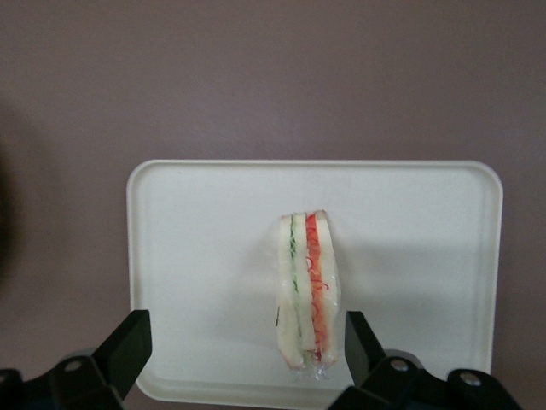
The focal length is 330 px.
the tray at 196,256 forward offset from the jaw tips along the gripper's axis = 19 cm
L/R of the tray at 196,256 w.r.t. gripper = Left
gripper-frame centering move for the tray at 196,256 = Left 7 cm; down 3 cm
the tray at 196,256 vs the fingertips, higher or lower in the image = Higher
